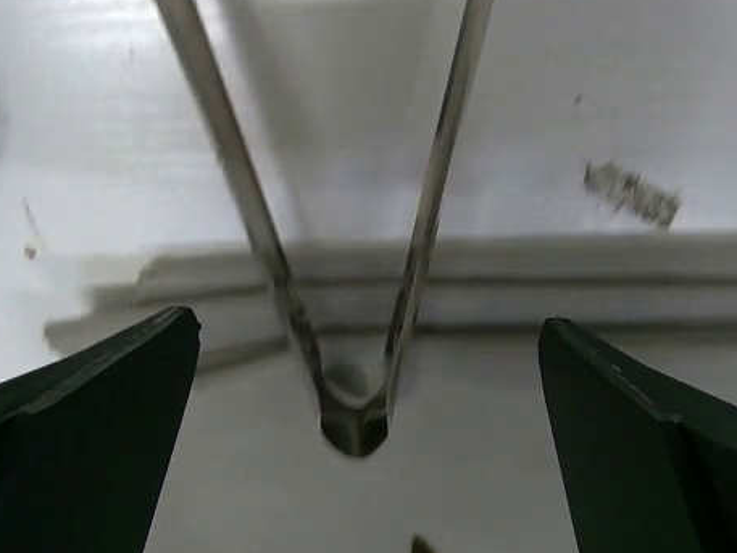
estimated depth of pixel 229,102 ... 17 centimetres
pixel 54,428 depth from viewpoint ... 9 centimetres
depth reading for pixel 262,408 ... 21 centimetres
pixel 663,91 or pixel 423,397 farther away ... pixel 423,397
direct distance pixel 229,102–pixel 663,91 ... 11 centimetres
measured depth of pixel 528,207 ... 18 centimetres
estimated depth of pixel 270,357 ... 20 centimetres
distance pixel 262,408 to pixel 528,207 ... 11 centimetres
